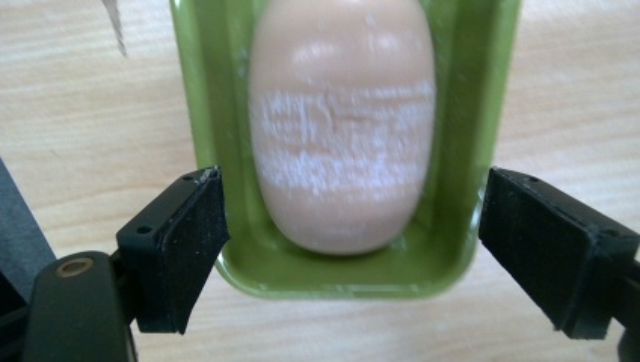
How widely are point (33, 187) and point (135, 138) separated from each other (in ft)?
0.188

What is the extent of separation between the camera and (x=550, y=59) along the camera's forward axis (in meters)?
0.122

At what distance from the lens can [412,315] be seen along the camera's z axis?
6.63 inches

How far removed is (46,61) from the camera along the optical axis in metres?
0.128

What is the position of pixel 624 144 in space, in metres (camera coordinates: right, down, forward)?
(0.125, -0.015, 0.132)

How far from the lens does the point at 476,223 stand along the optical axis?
9.4 cm

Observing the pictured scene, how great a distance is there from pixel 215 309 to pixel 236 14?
0.141 metres

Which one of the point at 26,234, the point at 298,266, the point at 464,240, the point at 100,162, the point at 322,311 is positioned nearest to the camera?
the point at 464,240

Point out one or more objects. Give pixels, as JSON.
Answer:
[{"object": "soap", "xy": [343, 119]}]

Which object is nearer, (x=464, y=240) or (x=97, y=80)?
(x=464, y=240)

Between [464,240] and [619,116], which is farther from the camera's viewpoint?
[619,116]

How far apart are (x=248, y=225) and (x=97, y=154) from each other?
75 mm

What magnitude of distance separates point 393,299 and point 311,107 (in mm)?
72

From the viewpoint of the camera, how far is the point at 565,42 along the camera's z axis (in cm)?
11.9

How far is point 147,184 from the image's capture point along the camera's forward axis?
14.6 centimetres

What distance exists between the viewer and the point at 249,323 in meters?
0.173

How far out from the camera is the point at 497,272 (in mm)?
157

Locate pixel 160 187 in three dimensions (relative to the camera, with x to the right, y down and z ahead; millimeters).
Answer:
(-71, 3, 146)
